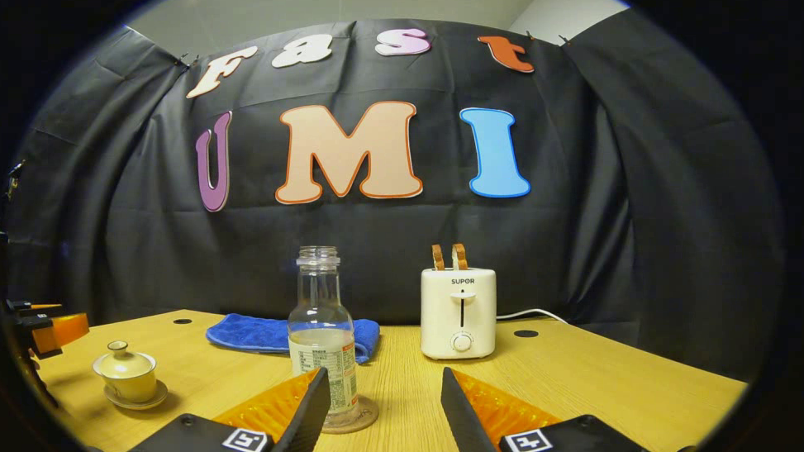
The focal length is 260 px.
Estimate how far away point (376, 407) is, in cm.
26.4
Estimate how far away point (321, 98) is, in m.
0.650
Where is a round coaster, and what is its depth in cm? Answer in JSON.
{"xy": [361, 417], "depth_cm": 23.9}
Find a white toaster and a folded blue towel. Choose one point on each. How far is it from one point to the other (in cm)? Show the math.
White toaster: pixel (459, 311), depth ≈ 40.6 cm
Folded blue towel: pixel (259, 333), depth ≈ 47.5 cm
Gap in the image plane ≈ 38.8 cm
Depth gap = 47.5 − 40.6 = 6.9 cm
Straight-line distance = √(gap in the image plane² + depth gap²) = √(38.8² + 6.9²) = 39.4 cm
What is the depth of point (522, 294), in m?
0.639
